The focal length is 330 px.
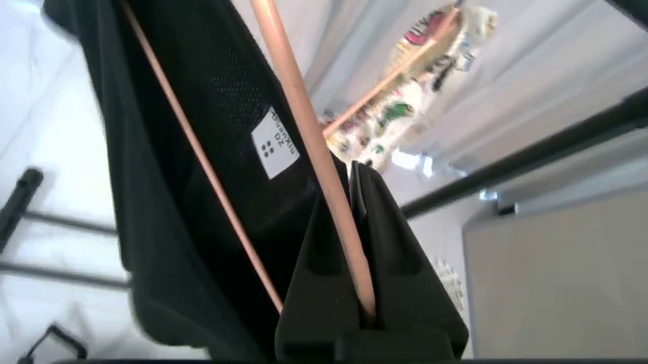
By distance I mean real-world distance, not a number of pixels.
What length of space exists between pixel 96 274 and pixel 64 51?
780 mm

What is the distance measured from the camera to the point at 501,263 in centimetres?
134.6

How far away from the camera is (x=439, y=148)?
1522mm

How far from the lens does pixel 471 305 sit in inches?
55.36

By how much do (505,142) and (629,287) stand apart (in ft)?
2.267

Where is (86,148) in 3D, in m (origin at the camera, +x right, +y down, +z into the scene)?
(-0.753, -0.113, 1.043)

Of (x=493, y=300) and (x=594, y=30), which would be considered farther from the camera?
(x=493, y=300)

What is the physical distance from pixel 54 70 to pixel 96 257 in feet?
2.151

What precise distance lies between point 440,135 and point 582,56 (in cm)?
56.1

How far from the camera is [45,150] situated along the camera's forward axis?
99.5 cm

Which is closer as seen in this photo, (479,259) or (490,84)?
(490,84)

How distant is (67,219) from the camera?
94.5 centimetres

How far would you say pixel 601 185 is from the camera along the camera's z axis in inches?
50.21

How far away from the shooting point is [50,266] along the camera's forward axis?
89.8 centimetres

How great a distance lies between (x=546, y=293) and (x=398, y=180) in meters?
0.702

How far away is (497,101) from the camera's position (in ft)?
3.988

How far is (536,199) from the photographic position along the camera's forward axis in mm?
1473

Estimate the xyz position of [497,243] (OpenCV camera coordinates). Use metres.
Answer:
(0.749, 0.255, 1.386)

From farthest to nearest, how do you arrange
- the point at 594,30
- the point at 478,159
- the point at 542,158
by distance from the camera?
the point at 478,159 → the point at 594,30 → the point at 542,158

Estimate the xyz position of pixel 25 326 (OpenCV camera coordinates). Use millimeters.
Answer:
(-763, 369, 839)

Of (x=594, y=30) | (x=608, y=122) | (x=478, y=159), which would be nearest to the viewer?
(x=608, y=122)

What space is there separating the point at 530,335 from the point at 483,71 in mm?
958
